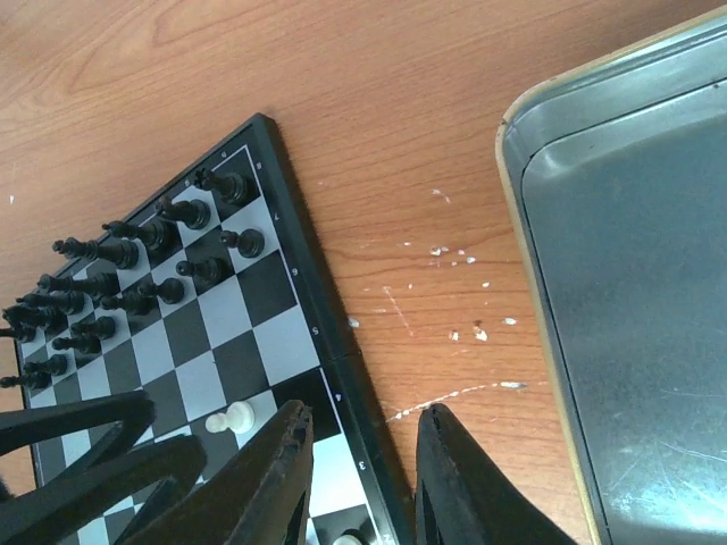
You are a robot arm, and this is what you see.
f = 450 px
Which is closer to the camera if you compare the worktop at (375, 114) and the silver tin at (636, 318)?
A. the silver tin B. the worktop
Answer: A.
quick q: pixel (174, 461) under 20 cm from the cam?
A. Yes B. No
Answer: A.
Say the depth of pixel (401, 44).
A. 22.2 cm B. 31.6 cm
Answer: A.
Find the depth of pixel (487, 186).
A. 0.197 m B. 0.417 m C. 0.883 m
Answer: A.
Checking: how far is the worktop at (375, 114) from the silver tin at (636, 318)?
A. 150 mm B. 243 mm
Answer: A.
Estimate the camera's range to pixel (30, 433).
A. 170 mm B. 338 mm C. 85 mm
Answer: A.
